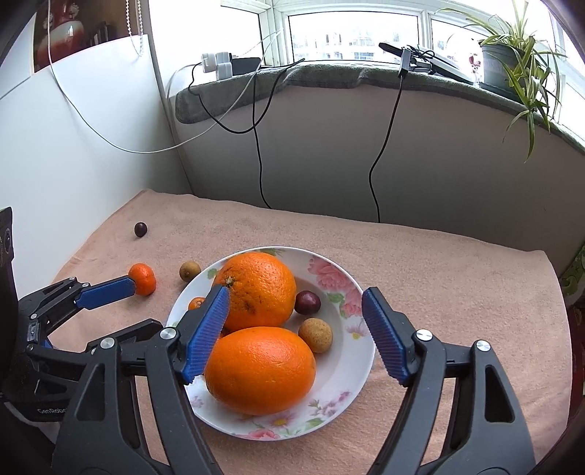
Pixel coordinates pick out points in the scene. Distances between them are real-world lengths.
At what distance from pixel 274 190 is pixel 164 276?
295mm

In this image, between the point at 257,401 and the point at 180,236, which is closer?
the point at 257,401

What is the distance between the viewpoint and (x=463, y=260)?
21.6 centimetres

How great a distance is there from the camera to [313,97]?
0.33 metres

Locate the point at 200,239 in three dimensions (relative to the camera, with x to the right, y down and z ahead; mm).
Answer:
(-131, 12, 296)

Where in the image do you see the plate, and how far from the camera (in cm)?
[351,369], 13.6 cm

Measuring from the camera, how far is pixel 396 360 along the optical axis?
0.07m

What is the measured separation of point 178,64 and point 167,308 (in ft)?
1.92

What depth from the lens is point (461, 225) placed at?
36.4 centimetres

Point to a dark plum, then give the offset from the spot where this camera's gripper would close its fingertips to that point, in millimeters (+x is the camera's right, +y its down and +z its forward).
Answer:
[307, 301], offset (11, 25, 58)

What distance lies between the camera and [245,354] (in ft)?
0.38

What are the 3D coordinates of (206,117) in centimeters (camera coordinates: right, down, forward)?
(-19.4, -24.9, 42.5)

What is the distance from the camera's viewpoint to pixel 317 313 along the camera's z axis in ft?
0.63

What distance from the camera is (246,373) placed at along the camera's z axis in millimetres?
107

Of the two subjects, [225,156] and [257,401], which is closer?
[257,401]

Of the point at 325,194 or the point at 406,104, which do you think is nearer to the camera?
the point at 406,104

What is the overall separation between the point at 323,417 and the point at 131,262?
0.33 metres

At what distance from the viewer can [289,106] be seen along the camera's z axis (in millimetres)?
351

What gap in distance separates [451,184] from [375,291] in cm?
34.9
